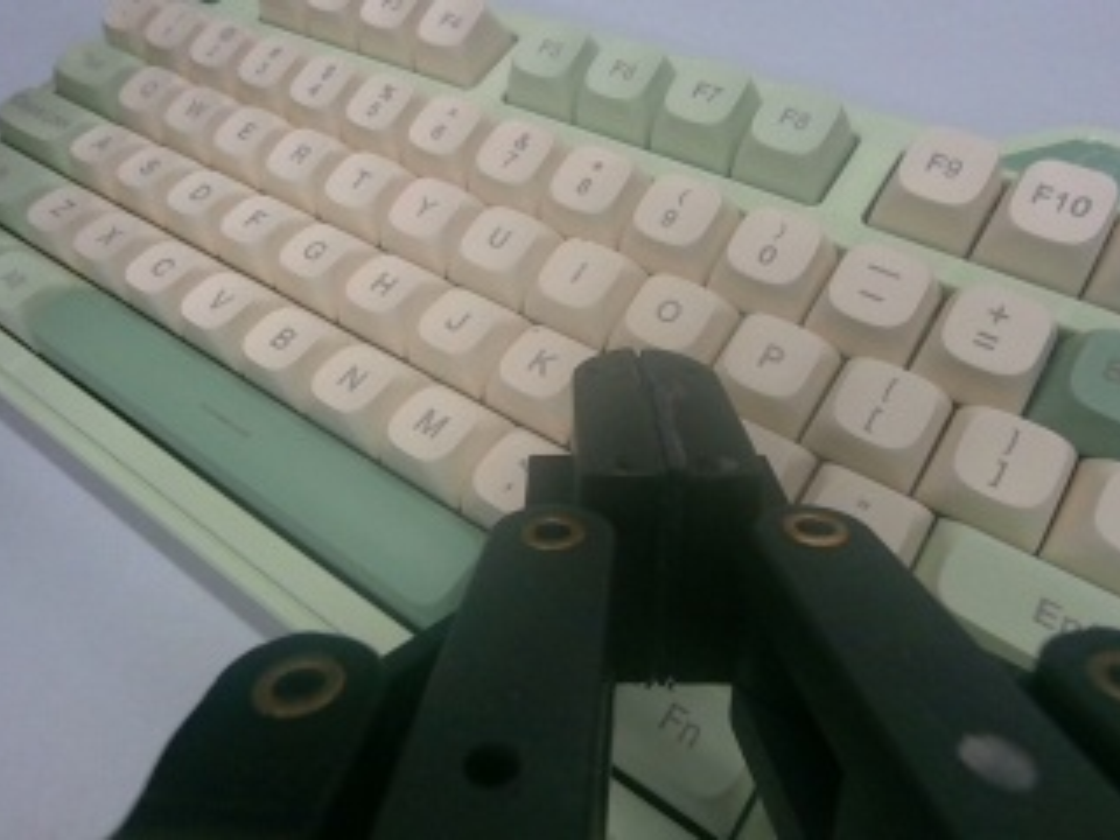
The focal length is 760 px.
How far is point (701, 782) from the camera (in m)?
0.096
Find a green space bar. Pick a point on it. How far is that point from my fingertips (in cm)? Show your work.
Where the fingertips would meet: at (643, 464), depth: about 11.2 cm
Green space bar: at (397, 544), depth: about 12.1 cm
Ahead = object depth - fingertip depth = 12.1 - 11.2 = 0.9 cm
Right of the fingertips: about -3.8 cm
Down from the fingertips: about 1.3 cm
Straight-line distance = sqrt(ahead^2 + right^2 + down^2) = sqrt(0.9^2 + (-3.8)^2 + 1.3^2) = 4.1 cm
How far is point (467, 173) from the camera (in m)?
0.158
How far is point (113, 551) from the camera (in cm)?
15.7
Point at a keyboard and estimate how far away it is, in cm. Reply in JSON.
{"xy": [281, 250], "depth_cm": 15.6}
